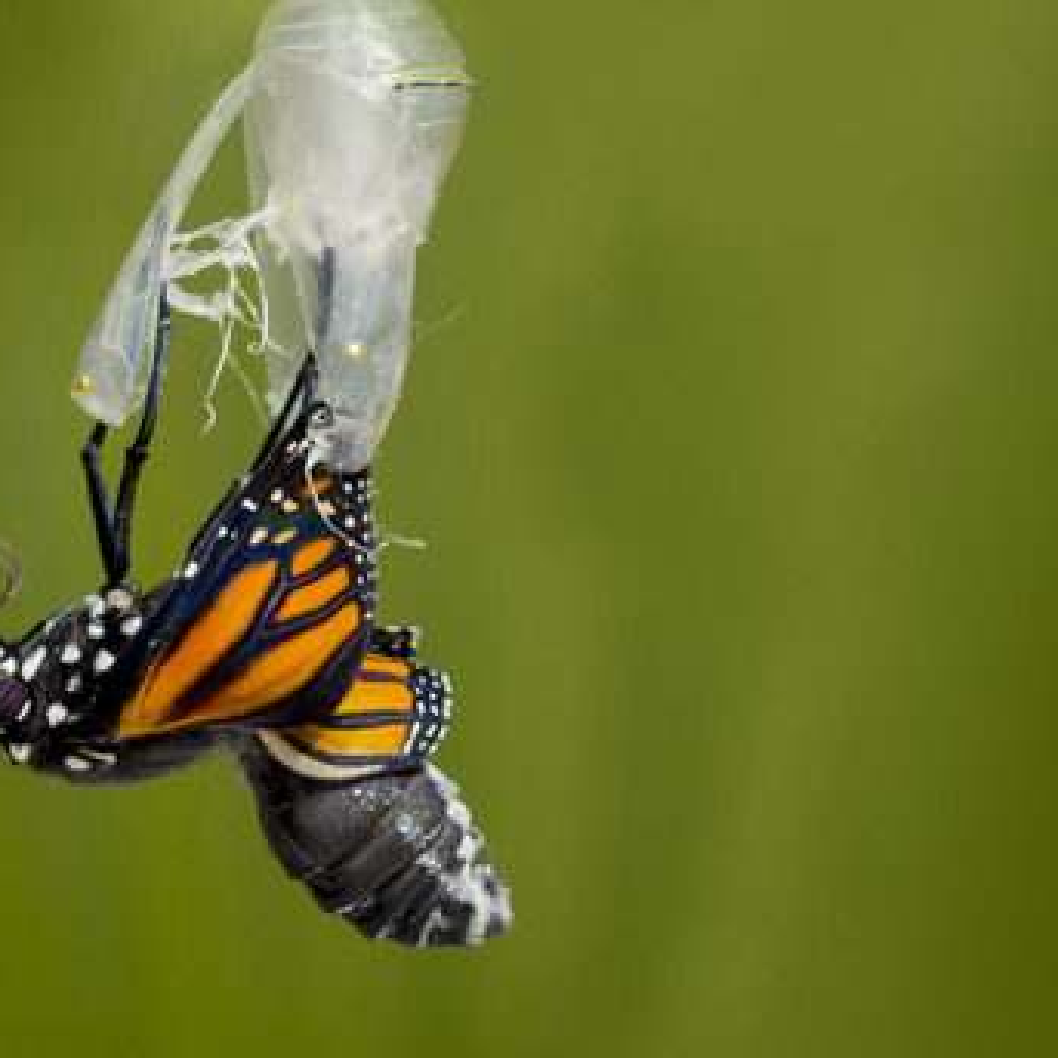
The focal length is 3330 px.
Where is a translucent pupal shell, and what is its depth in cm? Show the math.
Pixel: (146, 279)
Opposite edges: (94, 414), (248, 66)
Size in pixels = √((248 - 94)² + (414 - 66)²) = 381 px
Actual size ≈ 2.0 cm
Distance = focal length × actual size / size in pixels = 3330 × 2.0 / 381 = 17.5 cm
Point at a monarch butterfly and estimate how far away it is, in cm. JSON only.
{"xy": [248, 680], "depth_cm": 17.5}
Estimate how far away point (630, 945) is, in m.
0.235
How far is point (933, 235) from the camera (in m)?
0.219
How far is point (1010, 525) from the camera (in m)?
0.222
